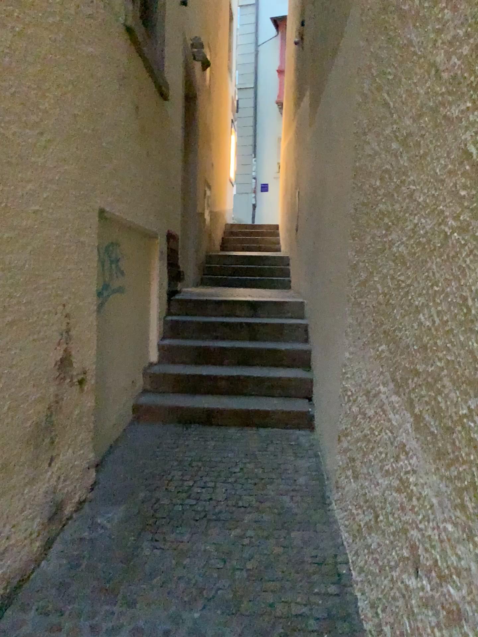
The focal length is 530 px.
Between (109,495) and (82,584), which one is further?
(109,495)

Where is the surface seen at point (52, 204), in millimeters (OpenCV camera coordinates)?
(-774, -448, 2203)

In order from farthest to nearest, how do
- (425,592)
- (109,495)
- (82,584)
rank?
1. (109,495)
2. (82,584)
3. (425,592)

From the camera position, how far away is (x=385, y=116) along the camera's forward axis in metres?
1.81

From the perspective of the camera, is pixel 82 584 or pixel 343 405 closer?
pixel 82 584

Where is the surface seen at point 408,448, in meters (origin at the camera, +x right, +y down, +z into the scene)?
(0.44, 0.35, 1.37)

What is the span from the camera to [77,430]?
8.77ft

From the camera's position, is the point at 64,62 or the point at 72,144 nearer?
the point at 64,62

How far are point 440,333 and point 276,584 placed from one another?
1.36 metres

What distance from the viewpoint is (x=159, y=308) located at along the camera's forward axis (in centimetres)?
480

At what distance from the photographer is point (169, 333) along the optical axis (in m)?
4.84

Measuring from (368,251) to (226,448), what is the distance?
1873 mm

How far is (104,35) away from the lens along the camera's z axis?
9.23ft

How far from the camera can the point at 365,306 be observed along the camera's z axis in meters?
2.07

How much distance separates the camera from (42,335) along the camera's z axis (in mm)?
2168

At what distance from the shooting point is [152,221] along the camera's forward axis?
430cm

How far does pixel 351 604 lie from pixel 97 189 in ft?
7.44

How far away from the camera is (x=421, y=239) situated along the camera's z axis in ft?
4.45

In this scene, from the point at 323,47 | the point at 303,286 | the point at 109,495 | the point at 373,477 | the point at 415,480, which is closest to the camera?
the point at 415,480

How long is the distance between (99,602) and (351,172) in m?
2.10

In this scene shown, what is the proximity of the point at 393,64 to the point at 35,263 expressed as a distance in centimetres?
147

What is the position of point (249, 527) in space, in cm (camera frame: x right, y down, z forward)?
(5, 101, 246)

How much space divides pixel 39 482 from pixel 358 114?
82.8 inches
